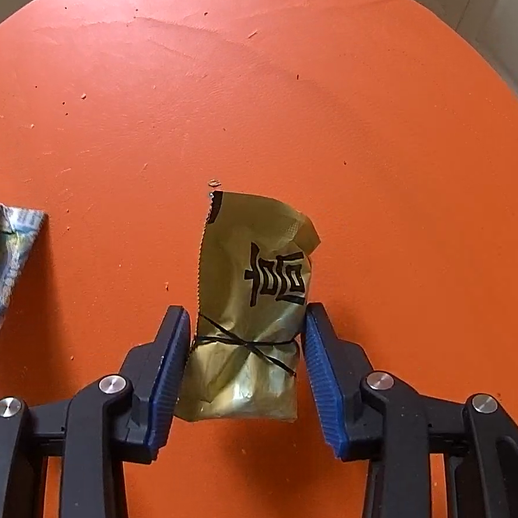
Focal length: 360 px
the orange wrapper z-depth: no orange wrapper visible
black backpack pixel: not visible
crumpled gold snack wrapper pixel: x=256, y=247
